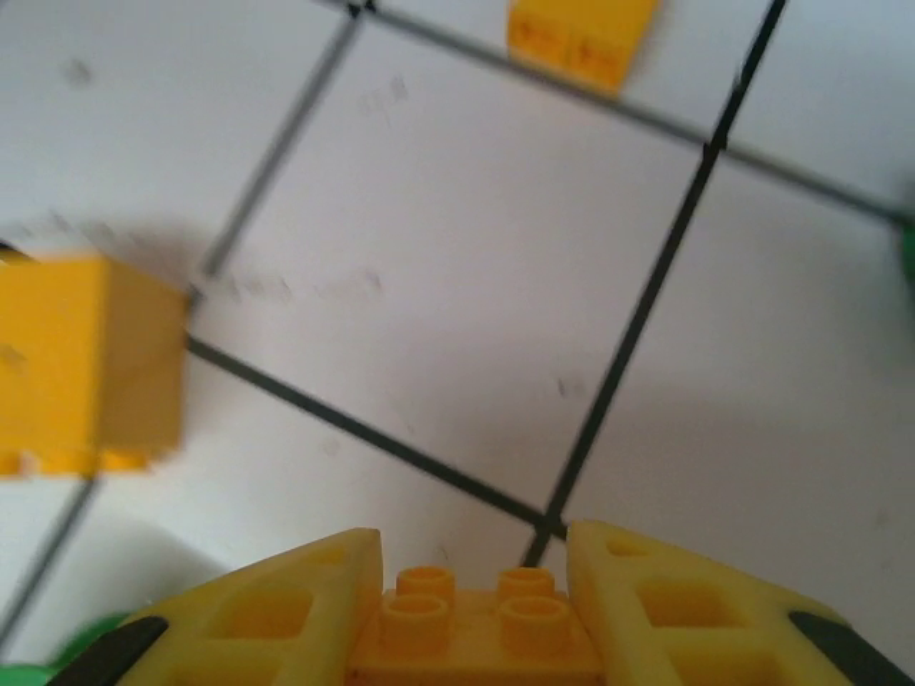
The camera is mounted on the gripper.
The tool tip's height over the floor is 3.3 centimeters.
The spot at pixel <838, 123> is 0.0 centimeters above the floor.
